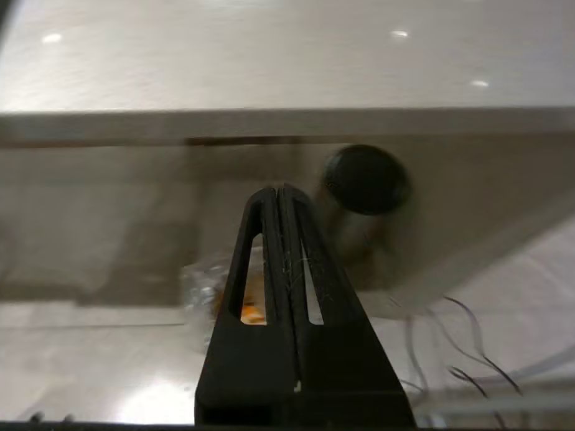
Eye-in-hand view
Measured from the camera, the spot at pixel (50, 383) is 94.5 cm away.
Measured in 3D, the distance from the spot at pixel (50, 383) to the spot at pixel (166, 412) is 30.4 cm.
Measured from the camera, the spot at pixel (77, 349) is 99.3 cm away.
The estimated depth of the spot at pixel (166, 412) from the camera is 95.8 cm.
